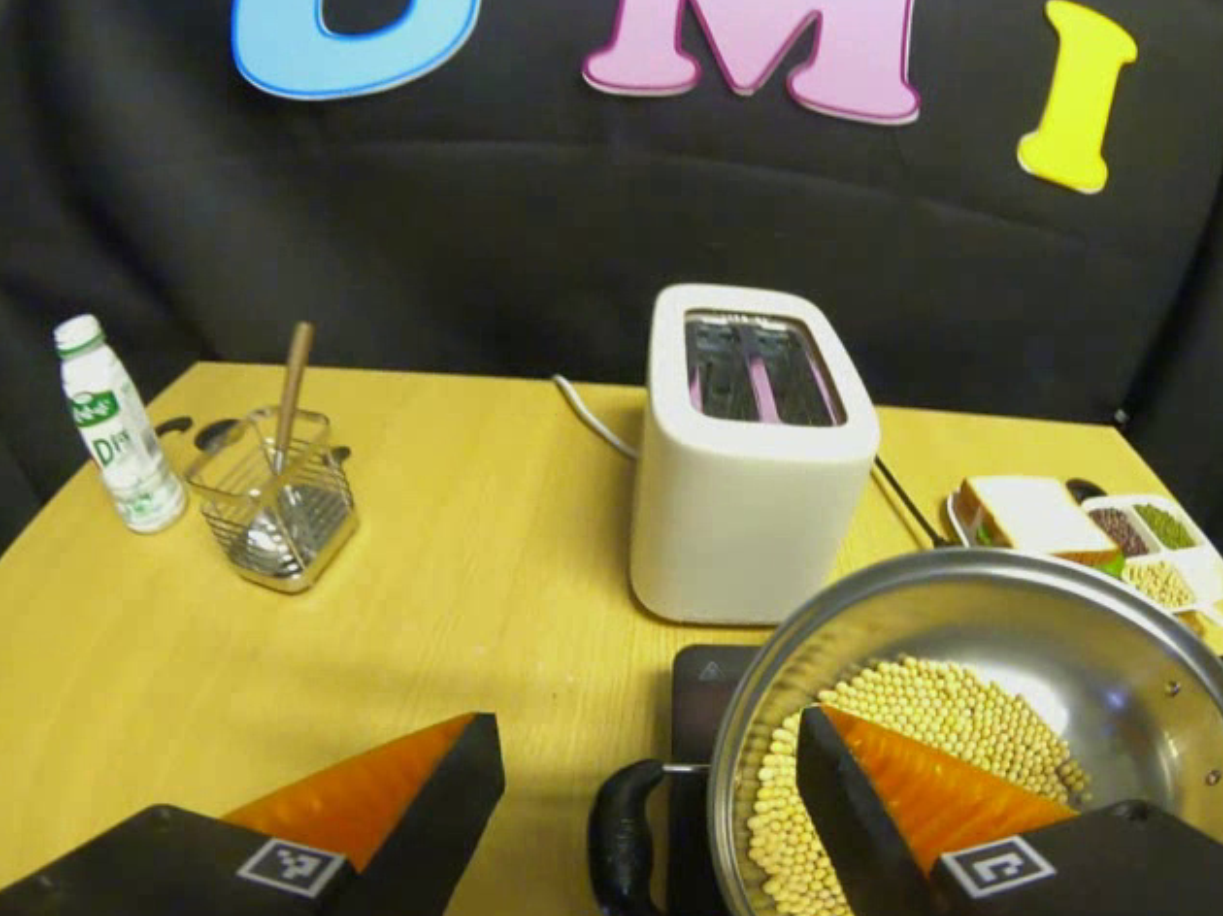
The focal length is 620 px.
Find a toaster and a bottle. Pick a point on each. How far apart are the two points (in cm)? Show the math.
Toaster: at (758, 422), depth ≈ 31.0 cm
Bottle: at (111, 412), depth ≈ 33.8 cm
Difference in the image plane ≈ 45.9 cm
Depth difference = 33.8 - 31.0 = 2.8 cm
Total distance = √(difference in the image plane² + depth difference²) = √(45.9² + 2.8²) = 46.0 cm
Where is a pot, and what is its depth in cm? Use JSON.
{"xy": [991, 620], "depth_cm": 26.4}
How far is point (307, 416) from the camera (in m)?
0.398
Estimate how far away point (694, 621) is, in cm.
39.3
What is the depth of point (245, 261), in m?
0.609
